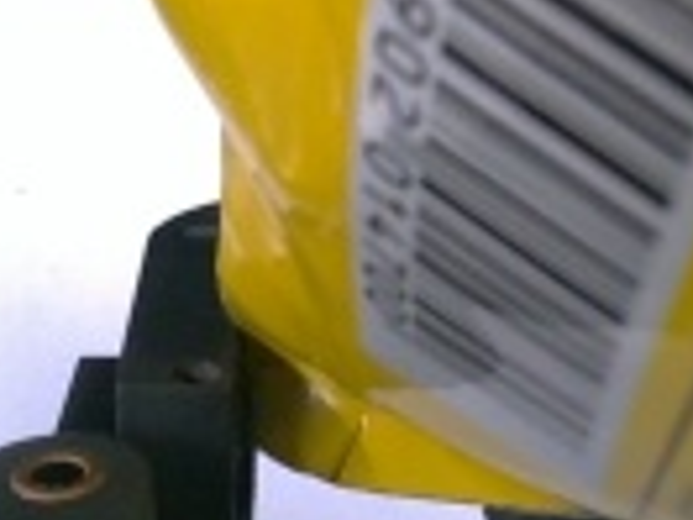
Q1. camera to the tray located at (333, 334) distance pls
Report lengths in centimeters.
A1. no tray visible

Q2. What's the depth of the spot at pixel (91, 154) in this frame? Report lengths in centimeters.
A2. 31.8 cm

